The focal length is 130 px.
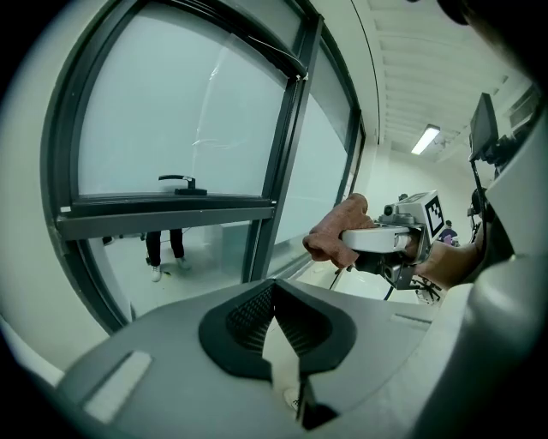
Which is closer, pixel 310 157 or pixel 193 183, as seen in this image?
pixel 193 183

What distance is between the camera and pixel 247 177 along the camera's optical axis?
2.081 ft

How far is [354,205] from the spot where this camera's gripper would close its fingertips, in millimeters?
168

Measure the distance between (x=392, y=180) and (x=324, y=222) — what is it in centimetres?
363.9

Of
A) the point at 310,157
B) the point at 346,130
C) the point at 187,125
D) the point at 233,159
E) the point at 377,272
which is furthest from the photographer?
the point at 346,130

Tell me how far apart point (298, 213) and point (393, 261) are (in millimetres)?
1010

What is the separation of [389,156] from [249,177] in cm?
363.6

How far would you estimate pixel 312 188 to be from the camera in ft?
3.998

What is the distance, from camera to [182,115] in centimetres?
32.5

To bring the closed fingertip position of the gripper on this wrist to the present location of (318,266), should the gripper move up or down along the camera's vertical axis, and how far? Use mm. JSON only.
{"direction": "down", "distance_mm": 701}

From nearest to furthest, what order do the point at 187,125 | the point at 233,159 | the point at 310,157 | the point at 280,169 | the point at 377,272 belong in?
1. the point at 377,272
2. the point at 187,125
3. the point at 233,159
4. the point at 280,169
5. the point at 310,157

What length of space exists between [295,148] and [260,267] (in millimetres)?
811

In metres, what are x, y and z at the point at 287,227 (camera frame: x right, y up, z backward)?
(0.100, -0.075, -1.101)

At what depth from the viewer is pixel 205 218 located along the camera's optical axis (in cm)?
46.2

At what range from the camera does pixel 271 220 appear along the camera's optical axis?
31.00 inches

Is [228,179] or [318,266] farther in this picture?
[318,266]

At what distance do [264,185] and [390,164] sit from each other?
3.496 meters

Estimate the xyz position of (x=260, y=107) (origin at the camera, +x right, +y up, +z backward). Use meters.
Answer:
(-0.075, 0.562, -0.531)

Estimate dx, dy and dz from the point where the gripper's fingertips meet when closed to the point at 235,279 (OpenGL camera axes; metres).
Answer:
(-0.357, -0.465, -0.915)

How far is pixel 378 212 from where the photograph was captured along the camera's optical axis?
263.3 cm

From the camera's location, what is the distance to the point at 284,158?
678 millimetres

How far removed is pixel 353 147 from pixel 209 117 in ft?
7.615

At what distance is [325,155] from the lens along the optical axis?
124.5 centimetres

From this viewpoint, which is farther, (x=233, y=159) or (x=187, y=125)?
(x=233, y=159)

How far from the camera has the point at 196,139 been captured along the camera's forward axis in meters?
0.398

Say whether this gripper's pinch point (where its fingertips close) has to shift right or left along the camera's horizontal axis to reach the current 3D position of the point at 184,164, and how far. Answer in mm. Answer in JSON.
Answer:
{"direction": "left", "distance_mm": 346}

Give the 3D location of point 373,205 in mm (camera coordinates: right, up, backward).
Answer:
(2369, 329, -2677)
